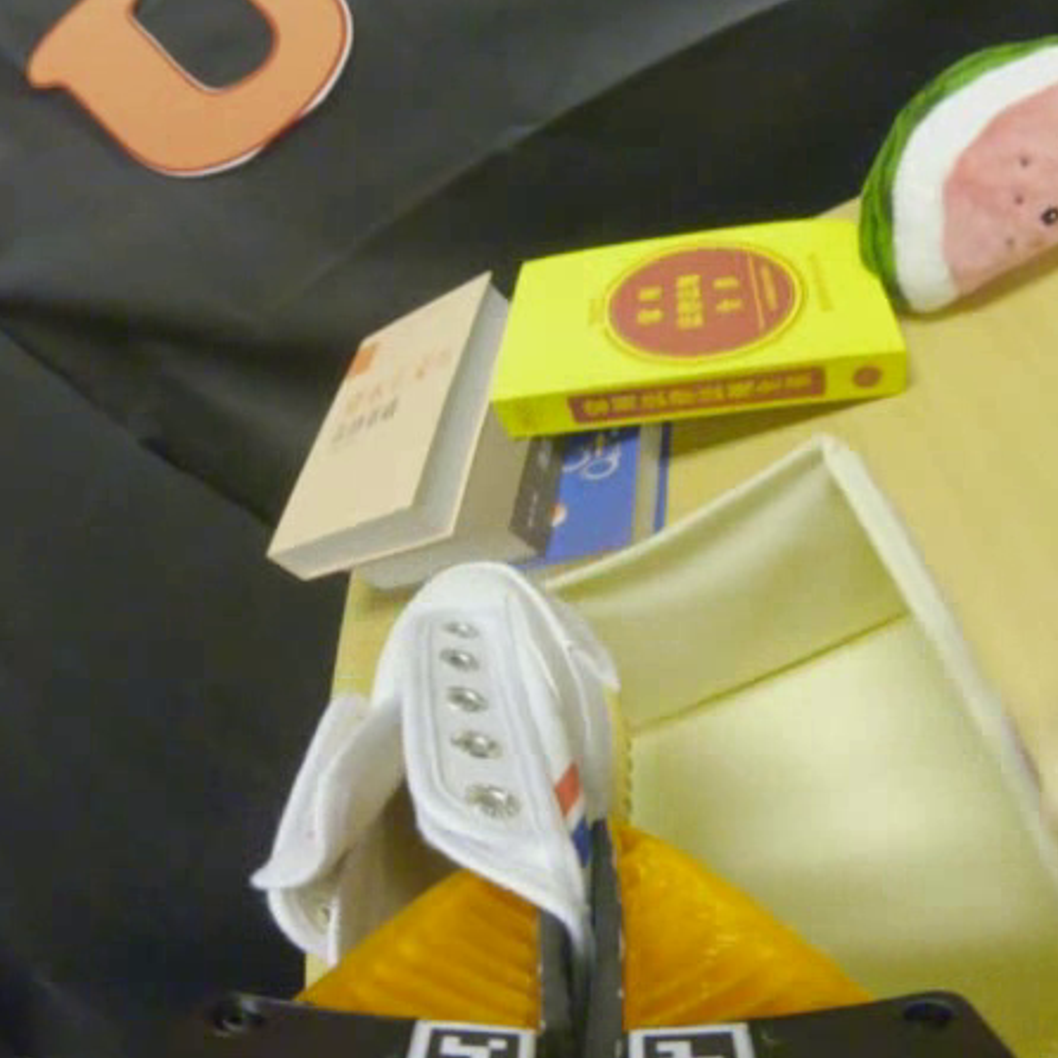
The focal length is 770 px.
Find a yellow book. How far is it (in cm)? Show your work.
Pixel: (736, 319)
Edge pixels: (502, 347), (888, 302)
Span in the image = sqrt((888 - 502)**2 + (347 - 302)**2) = 389 px
Real span ~ 26.4 cm
Distance from the camera = focal length * real span / span in the image = 770 * 26.4 / 389 = 52.3 cm
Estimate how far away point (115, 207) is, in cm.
64.0
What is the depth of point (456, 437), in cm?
51.4
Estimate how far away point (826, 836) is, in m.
0.312
